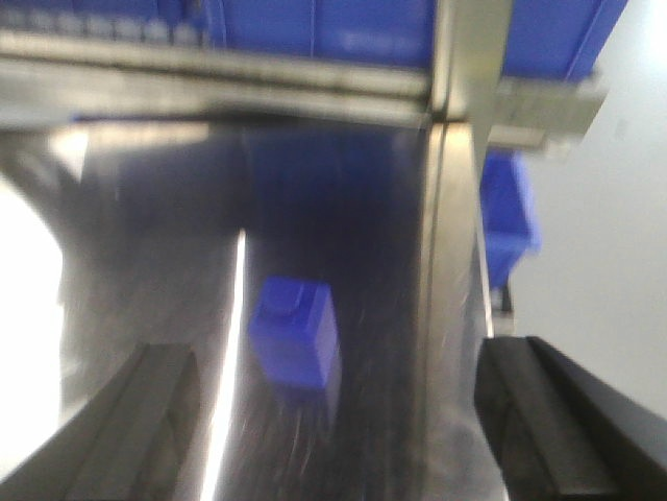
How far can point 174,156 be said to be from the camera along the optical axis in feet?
1.783

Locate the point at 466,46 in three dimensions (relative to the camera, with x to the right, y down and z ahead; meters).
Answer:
(0.124, -0.176, 0.487)

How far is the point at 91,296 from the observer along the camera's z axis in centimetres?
43.3

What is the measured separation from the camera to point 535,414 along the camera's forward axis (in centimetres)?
8.8

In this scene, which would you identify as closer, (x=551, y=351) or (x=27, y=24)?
(x=551, y=351)

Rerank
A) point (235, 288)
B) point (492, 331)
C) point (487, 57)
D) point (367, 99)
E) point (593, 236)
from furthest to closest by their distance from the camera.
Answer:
point (593, 236)
point (367, 99)
point (487, 57)
point (235, 288)
point (492, 331)

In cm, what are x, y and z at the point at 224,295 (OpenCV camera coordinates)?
(-9.0, 5.2, 42.4)

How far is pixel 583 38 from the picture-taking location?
0.541 m

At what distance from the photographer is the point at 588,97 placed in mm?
562

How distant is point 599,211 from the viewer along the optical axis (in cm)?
140.6

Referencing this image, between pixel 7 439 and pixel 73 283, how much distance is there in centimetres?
13.1

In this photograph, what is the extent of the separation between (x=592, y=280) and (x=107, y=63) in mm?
1157

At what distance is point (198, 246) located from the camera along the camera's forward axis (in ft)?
1.512

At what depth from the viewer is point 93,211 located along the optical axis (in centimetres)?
49.8

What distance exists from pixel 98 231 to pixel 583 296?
3.679 feet

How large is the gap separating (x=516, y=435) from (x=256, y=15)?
0.555 metres

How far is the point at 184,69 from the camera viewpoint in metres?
0.588

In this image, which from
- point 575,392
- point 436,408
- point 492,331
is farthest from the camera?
point 492,331

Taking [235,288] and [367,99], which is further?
[367,99]

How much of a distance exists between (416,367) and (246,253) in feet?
0.581

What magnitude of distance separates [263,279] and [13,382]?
0.657 ft

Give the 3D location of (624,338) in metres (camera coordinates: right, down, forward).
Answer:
(0.648, 0.235, 1.159)
